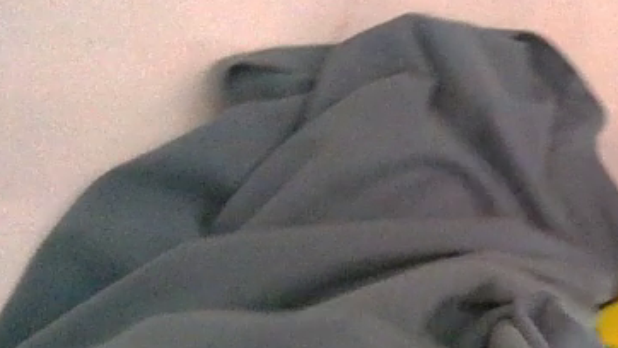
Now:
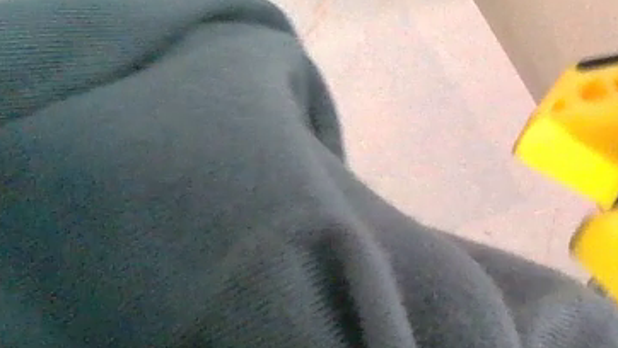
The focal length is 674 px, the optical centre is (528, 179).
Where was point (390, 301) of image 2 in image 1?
moved
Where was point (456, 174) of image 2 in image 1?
out of view
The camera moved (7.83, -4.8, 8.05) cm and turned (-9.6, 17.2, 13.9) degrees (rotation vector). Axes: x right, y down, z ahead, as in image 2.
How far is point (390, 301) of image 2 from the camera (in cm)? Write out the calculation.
Same point in image 1: it moved, so can't triangulate
Estimated depth ~ 7.0 cm
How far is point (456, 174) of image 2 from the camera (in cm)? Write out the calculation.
Same point in image 1: out of view, so can't triangulate
Estimated depth ~ 53.6 cm
